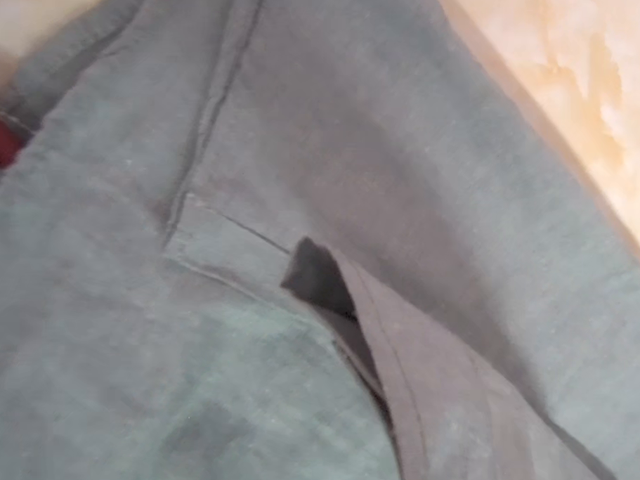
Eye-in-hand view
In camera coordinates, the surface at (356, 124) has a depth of 16 centimetres.
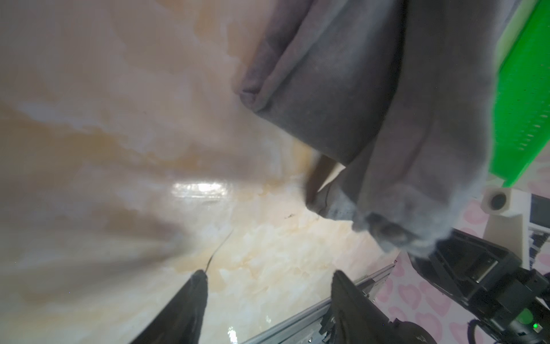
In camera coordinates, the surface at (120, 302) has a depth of 9 centimetres.
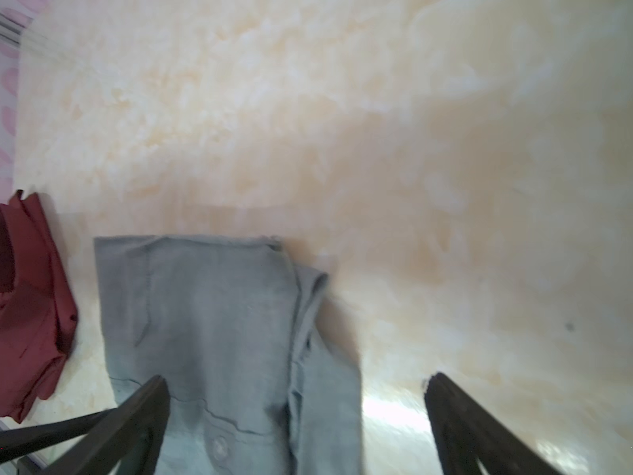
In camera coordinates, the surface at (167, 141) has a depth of 26 centimetres.
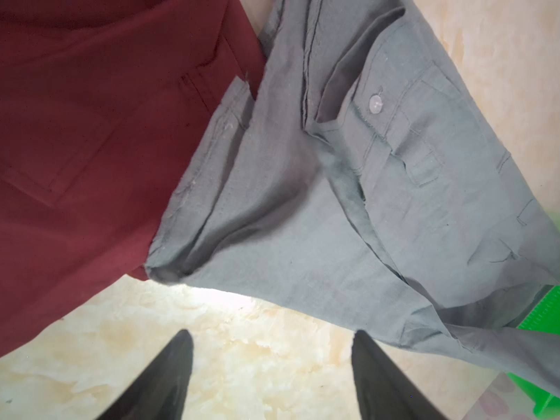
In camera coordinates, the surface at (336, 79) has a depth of 16 centimetres.
